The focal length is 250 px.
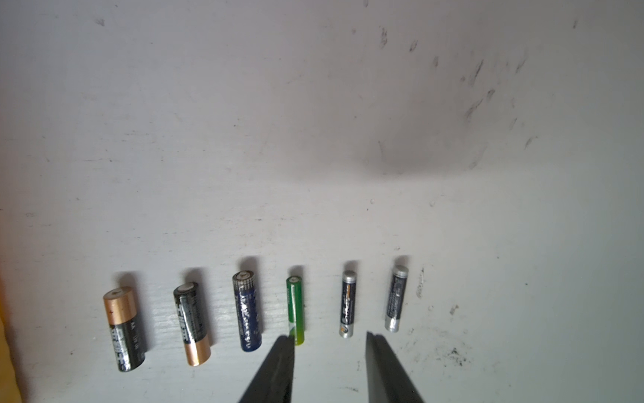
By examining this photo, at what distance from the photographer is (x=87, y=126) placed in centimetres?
14.1

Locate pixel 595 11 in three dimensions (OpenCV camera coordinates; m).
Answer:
(0.163, -0.105, 0.147)

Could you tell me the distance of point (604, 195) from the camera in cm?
16.9

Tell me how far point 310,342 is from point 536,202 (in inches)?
7.07

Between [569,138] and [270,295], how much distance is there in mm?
218

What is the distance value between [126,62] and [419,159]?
0.17 metres

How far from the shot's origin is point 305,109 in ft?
0.48

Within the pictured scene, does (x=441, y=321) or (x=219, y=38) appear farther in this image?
(x=441, y=321)

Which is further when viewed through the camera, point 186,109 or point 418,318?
point 418,318

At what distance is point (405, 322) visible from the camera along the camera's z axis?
177mm

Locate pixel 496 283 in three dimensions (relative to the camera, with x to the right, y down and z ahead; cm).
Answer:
(12.6, 5.5, 17.6)

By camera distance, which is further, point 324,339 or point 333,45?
point 324,339

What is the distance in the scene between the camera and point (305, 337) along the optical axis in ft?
0.57

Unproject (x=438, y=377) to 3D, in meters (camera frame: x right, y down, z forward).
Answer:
(0.090, 0.127, 0.189)

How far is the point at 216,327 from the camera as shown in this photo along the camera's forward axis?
0.552 ft

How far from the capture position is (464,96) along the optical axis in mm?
151

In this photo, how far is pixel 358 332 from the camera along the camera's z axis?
0.18 meters

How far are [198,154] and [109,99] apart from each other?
0.05 metres

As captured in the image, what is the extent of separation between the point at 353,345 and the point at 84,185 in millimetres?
194

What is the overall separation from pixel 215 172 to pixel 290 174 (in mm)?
44

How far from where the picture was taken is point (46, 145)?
0.14 metres
